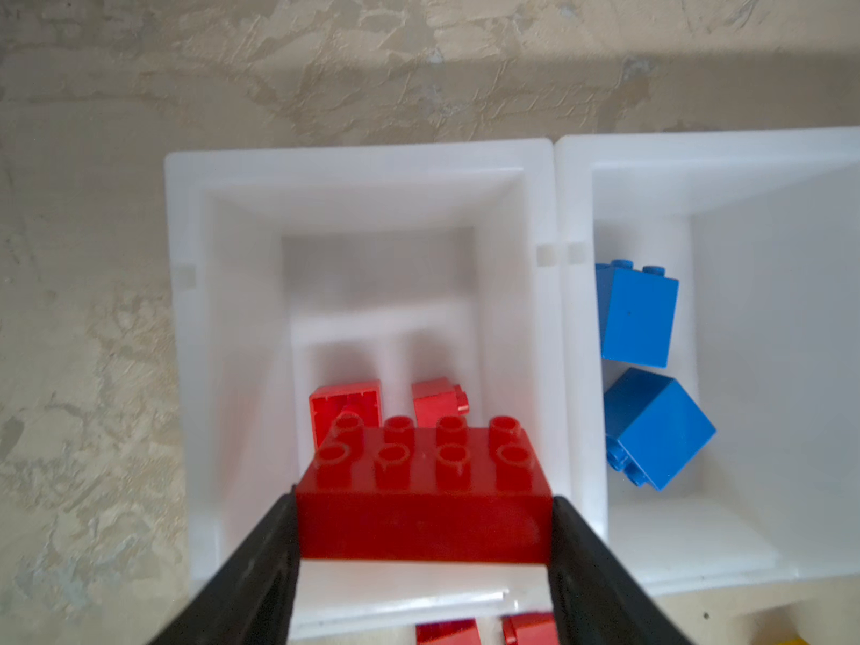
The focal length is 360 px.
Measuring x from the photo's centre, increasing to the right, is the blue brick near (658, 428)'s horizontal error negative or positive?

positive

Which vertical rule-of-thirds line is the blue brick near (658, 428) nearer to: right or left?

right

